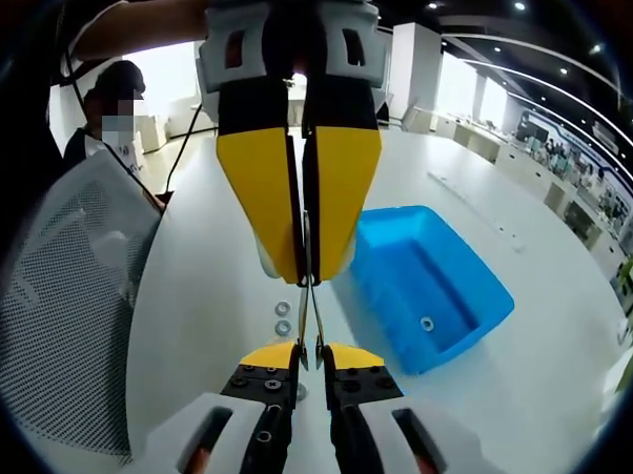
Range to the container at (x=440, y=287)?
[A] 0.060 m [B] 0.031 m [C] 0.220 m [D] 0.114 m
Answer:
[C]
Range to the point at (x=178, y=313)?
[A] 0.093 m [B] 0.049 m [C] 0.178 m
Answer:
[C]
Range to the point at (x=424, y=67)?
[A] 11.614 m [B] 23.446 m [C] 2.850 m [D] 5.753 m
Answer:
[C]
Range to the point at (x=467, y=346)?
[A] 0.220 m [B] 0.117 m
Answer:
[B]
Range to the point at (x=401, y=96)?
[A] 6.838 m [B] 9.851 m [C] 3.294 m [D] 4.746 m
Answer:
[C]
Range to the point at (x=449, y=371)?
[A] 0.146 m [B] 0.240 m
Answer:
[A]
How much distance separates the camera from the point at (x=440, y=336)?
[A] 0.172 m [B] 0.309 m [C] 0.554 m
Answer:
[A]
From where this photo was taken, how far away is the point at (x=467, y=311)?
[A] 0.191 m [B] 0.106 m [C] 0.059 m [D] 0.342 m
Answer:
[A]
